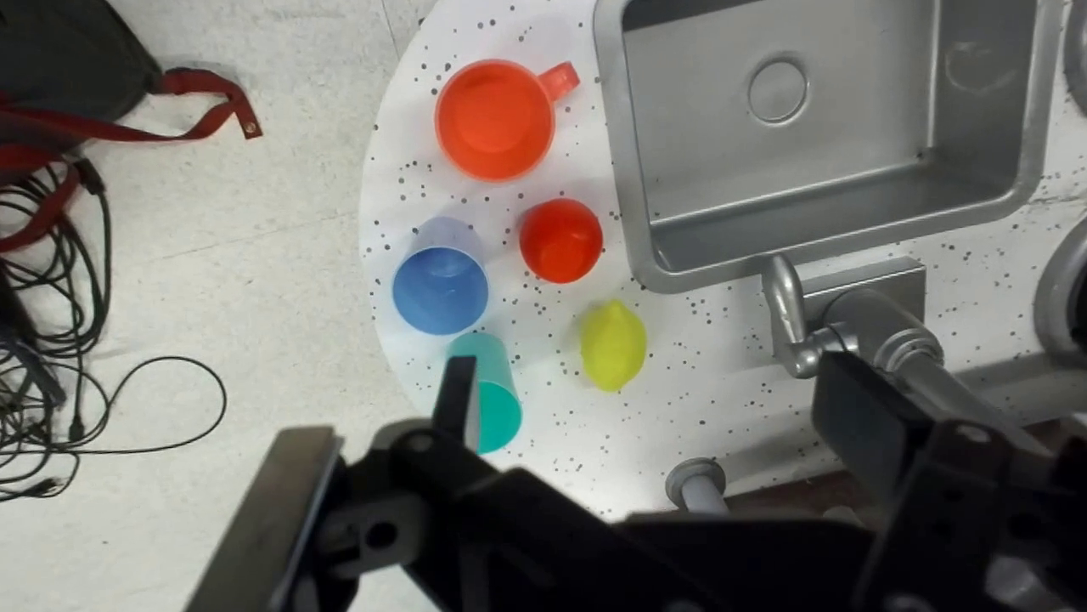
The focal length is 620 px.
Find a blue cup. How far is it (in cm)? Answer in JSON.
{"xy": [439, 281], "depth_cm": 30.0}
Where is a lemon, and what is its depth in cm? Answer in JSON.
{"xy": [613, 330], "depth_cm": 35.6}
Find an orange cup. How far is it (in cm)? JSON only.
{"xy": [496, 100], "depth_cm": 31.0}
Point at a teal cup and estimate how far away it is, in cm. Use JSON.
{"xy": [492, 349], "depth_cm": 36.6}
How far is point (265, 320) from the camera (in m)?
0.976
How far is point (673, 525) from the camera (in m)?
0.096
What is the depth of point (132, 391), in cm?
100.8
